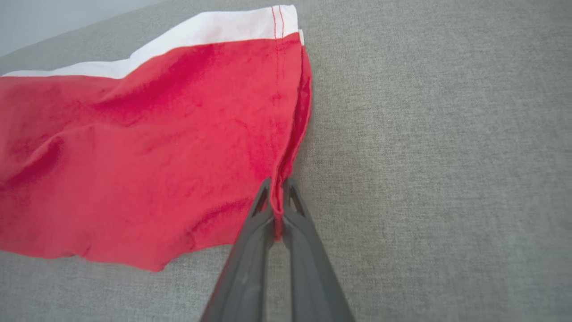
the surface at <99, 199> camera range (inches): 4.8
red shorts position in the image: <147, 148>
